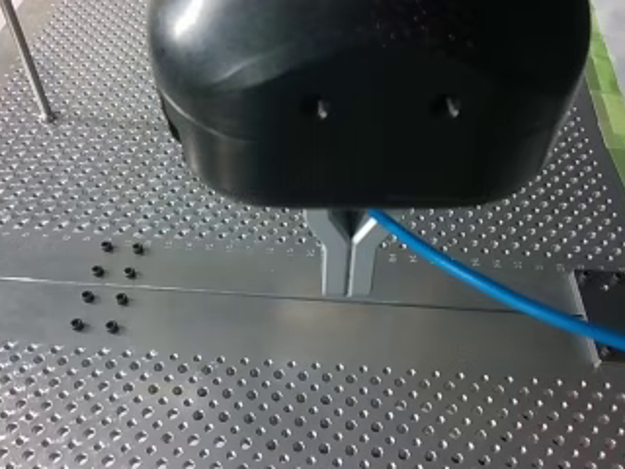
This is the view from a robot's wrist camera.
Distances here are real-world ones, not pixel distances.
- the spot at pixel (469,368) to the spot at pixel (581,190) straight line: 10.6 in
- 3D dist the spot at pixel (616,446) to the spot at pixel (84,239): 19.7 in
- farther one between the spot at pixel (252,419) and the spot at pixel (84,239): the spot at pixel (84,239)
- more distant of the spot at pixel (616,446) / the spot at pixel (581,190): the spot at pixel (581,190)
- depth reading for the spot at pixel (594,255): 23.2 in
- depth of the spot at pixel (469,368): 19.7 in
